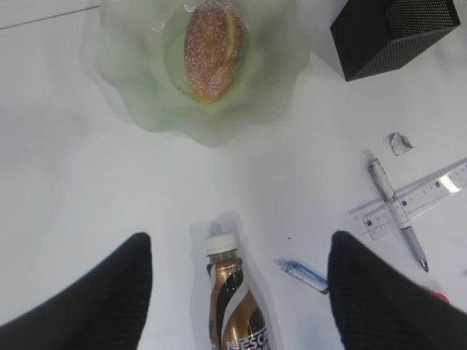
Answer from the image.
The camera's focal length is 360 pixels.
How far ahead of the fingertips, in the direction they point, is the bottle at (233, 307)? About 17.1cm.
How far must the fingertips go to be at the plate at (132, 95)? About 28.5cm.
What left-right shift would put the TCP in line with the bottle at (233, 307)? Left by 0.4cm.
